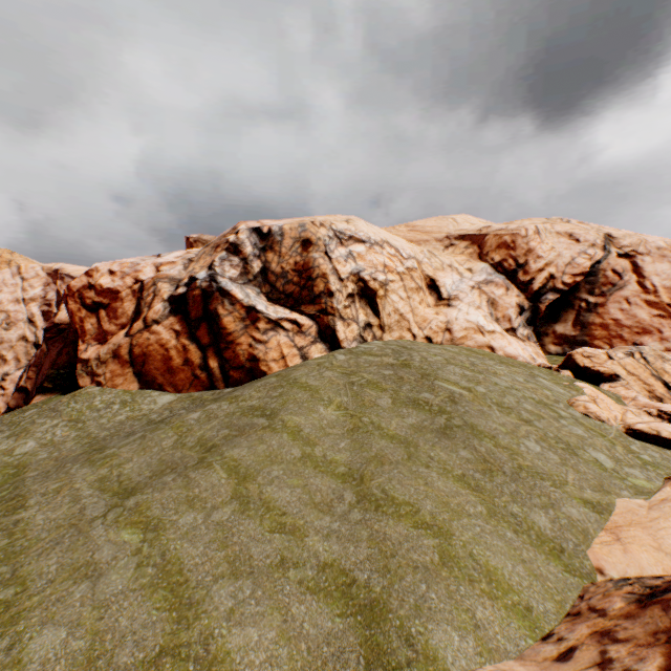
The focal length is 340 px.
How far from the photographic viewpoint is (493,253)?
123 feet

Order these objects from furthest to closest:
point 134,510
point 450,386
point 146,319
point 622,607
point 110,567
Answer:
point 146,319 > point 450,386 > point 134,510 > point 110,567 > point 622,607

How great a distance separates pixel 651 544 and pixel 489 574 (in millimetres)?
5555

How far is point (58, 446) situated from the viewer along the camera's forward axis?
19.6 m

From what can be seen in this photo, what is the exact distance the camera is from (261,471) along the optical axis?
12602 mm

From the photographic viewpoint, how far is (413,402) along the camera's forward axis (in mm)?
17500

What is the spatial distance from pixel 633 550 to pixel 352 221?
28.8 m

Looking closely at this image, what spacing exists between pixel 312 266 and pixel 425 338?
11.8 m

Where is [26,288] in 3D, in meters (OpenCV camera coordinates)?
(-48.78, -7.37, 53.00)

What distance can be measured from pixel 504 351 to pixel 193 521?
95.4 ft

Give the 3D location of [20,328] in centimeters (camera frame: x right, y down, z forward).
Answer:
(-4751, -103, 5059)

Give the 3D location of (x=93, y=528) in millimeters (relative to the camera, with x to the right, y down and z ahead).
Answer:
(-7642, 6117, 10609)

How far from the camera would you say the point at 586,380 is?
84.9ft

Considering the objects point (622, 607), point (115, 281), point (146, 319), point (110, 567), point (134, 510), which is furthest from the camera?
point (115, 281)

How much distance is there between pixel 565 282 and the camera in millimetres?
35312

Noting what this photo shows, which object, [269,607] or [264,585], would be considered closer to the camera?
[269,607]

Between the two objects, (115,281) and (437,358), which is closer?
(437,358)

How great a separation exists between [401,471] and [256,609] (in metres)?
6.45

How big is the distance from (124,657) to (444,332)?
28.9 m

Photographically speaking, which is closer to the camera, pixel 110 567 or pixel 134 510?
pixel 110 567

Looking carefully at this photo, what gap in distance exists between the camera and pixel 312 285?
26250mm

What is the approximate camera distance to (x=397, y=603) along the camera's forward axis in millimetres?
7715

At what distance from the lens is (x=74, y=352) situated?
1298 inches
